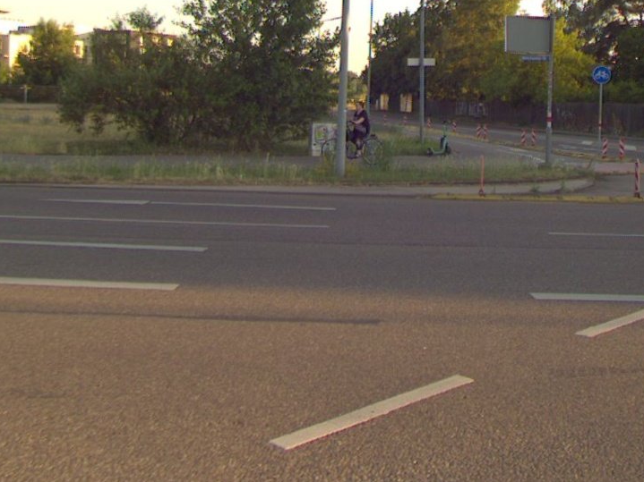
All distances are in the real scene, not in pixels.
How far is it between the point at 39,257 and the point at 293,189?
770cm

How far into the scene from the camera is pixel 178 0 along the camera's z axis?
24.9m

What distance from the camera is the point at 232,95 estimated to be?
84.4ft

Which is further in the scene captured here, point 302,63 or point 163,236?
point 302,63

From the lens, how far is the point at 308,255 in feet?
30.2

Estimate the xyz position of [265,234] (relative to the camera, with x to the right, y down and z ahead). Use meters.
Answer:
(-0.67, -0.08, 10.66)

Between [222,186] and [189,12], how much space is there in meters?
10.3

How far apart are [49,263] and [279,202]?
5.89 meters

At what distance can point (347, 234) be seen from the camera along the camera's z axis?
35.5 ft

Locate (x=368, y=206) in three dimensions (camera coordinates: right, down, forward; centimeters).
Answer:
(73, -54, 1400)

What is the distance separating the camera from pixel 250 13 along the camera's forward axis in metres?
24.4

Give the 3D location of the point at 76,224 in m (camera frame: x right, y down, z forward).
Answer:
(-3.08, -0.22, 11.31)

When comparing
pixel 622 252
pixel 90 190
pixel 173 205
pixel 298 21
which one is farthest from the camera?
pixel 298 21

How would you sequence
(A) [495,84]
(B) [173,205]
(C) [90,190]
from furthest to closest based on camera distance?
(A) [495,84], (C) [90,190], (B) [173,205]

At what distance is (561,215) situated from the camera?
13.3 metres

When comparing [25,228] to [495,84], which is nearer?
[25,228]

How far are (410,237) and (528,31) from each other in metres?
17.1

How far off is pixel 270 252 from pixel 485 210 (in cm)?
526

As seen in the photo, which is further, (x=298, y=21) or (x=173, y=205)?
(x=298, y=21)

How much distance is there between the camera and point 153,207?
1294 cm

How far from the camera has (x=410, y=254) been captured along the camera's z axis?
937cm

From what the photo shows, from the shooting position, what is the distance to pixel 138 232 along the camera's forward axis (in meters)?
10.7

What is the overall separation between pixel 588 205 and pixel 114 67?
631 inches
